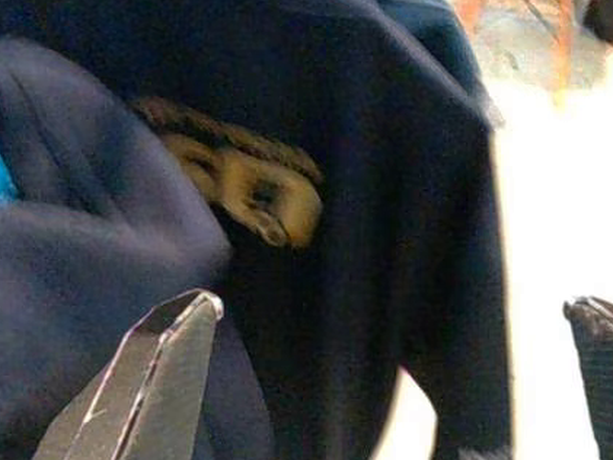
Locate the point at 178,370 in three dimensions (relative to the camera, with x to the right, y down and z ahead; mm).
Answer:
(-19, 21, 90)

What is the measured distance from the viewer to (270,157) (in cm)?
31.3

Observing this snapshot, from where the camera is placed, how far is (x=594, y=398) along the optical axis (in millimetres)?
97

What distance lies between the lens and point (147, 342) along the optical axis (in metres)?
0.089

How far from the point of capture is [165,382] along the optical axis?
8.5 cm

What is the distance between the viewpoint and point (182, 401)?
91mm

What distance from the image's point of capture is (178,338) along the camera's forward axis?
0.302 feet

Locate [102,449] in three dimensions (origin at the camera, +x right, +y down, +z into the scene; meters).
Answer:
(-0.024, 0.026, 0.073)

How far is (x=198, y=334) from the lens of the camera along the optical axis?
0.331 feet

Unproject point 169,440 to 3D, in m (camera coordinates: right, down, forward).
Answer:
(-0.019, 0.030, 0.085)

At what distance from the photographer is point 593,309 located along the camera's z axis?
0.310ft

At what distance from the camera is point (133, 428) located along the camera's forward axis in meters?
0.075
